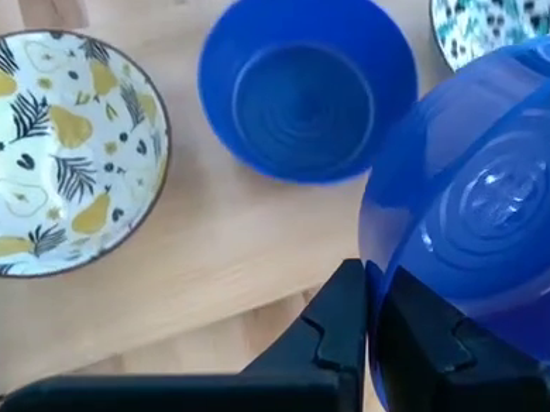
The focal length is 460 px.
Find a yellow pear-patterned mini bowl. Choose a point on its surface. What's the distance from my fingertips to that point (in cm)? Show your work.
Where the fingertips would meet: at (373, 276), depth ≈ 10.9 cm
Yellow pear-patterned mini bowl: at (33, 140), depth ≈ 25.0 cm
Forward = object depth − fingertip depth = 25.0 − 10.9 = 14.1 cm
Right of the fingertips ≈ -17.4 cm
Down from the fingertips ≈ -5.1 cm
Distance = √(forward² + right² + down²) = √(14.1² + (-17.4)² + (-5.1)²) = 23.0 cm
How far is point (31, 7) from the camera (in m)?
0.32
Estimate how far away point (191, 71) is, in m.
0.28
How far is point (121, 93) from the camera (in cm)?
24.3
